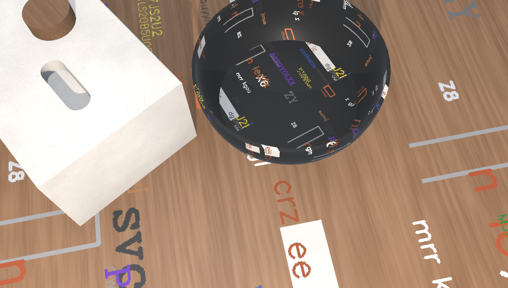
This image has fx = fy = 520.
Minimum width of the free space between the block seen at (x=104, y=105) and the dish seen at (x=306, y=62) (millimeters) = 7
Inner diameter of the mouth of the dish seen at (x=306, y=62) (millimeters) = 121
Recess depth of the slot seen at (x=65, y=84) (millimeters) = 11
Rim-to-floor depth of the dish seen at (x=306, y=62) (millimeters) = 41
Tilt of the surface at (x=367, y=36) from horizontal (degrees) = 85
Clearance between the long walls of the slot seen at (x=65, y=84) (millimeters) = 15
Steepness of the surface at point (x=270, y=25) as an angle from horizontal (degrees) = 66
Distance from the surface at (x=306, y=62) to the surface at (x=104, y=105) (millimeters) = 153
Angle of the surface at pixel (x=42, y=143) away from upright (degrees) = 90
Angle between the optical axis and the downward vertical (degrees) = 26
